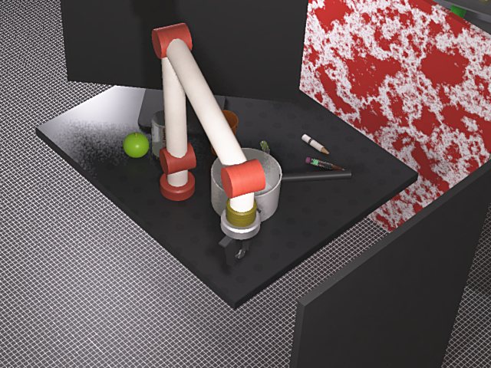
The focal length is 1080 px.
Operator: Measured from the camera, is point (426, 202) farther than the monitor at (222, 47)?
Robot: yes
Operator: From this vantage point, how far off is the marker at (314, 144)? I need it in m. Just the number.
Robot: 2.79
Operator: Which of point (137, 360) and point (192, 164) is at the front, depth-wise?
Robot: point (192, 164)
